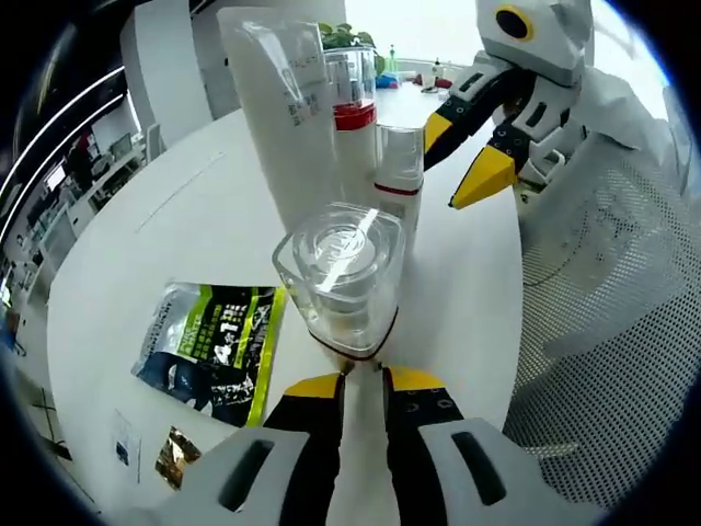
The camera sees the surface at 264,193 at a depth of 294 millimetres.
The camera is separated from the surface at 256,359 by 151 millimetres.
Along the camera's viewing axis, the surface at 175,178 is 406 millimetres out.
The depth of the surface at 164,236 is 263 millimetres.
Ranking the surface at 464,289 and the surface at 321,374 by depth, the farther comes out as the surface at 464,289.
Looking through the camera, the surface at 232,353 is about 154 millimetres away.
